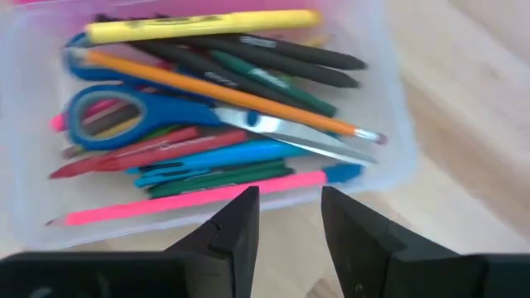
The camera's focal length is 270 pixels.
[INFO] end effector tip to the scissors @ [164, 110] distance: 3.7 inches
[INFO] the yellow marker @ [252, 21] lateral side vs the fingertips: left
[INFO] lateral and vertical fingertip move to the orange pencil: 3.2 inches left, 1.8 inches up
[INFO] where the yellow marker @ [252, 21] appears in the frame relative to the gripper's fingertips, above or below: above
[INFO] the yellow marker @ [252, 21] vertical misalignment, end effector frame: 2.8 inches up
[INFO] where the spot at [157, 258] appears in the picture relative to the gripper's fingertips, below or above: below
